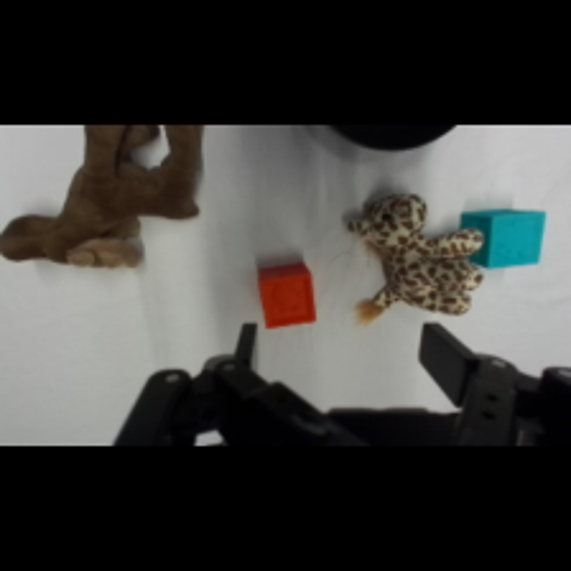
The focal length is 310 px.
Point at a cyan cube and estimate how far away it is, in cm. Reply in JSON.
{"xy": [505, 238], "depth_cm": 32.2}
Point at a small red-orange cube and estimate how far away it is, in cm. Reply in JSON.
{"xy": [286, 294], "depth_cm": 32.6}
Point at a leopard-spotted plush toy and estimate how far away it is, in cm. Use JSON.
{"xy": [414, 261], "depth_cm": 31.8}
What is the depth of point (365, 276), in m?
0.38
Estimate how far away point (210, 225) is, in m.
0.35
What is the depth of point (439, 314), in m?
0.40
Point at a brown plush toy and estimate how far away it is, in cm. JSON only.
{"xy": [115, 197], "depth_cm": 28.4}
